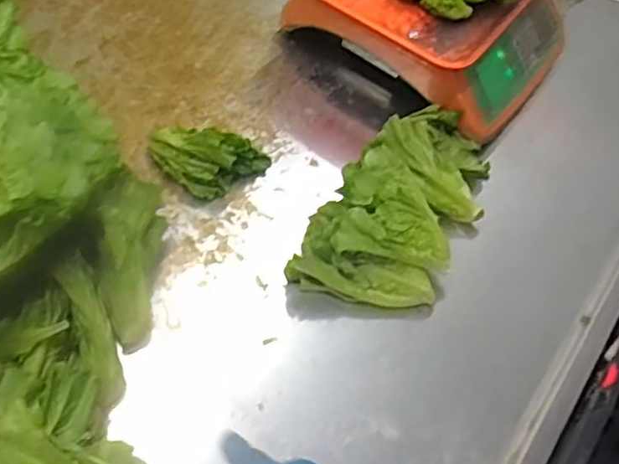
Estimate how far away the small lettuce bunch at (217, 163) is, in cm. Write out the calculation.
Edge pixels: (152, 160), (271, 160)
Actual size ≈ 12.2 cm
Size in pixels = 271 - 152 = 119 px
Focal length ≈ 650 px
Depth = focal length * actual size / size in pixels = 650 * 12.2 / 119 = 66.6 cm
